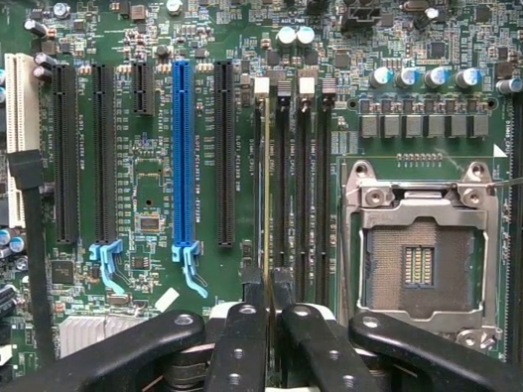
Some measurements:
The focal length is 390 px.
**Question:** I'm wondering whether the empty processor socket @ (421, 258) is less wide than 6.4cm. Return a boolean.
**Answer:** True

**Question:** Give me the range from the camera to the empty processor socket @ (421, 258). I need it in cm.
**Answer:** About 19.0cm.

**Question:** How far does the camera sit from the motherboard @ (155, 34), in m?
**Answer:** It's 0.197m away.

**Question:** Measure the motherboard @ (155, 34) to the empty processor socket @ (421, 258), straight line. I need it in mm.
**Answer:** approx 173mm

